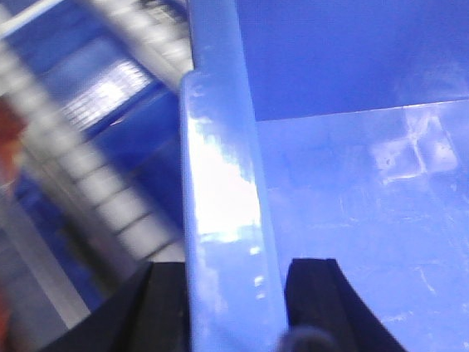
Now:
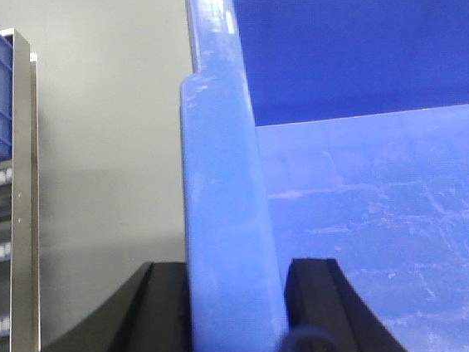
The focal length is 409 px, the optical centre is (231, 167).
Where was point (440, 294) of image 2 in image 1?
[440, 291]
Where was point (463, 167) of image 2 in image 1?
[463, 165]
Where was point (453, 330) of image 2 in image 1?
[454, 328]
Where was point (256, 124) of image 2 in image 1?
[257, 123]
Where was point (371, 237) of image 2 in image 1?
[372, 235]
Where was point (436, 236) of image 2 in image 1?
[436, 233]
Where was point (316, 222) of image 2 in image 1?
[317, 220]
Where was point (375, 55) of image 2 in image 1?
[375, 53]
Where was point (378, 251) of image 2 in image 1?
[379, 249]
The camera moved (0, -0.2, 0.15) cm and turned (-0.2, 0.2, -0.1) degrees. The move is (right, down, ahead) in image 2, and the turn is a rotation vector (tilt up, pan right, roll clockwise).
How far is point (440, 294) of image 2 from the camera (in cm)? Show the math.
Match in image 1: (440, 291)
Lens distortion: small
With the camera's turn undone = (440, 291) rotated by (0.2, -0.2, 0.1) degrees = (438, 290)
Parallax in y = 290 - 294 = -4 px, too small to triangulate
Depth by eye: about 27.2 cm
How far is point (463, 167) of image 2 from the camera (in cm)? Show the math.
Match in image 1: (463, 165)
Lens distortion: small
With the camera's turn undone = (463, 165) rotated by (0.2, -0.2, 0.1) degrees = (461, 164)
Parallax in y = 164 - 167 = -3 px, too small to triangulate
Depth by eye: about 30.5 cm
